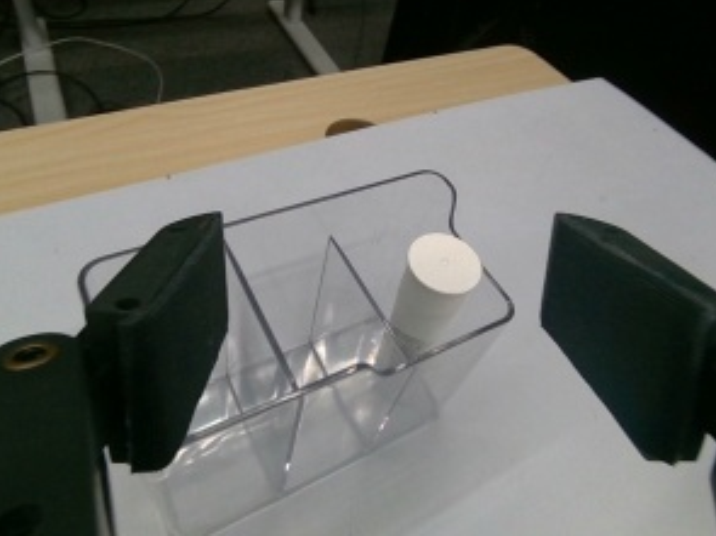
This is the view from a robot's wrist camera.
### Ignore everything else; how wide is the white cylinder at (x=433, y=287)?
Just about 0.8 in.

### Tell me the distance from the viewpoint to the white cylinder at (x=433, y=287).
Looks like 6.9 in.

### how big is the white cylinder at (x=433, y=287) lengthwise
Estimated 1.6 in.

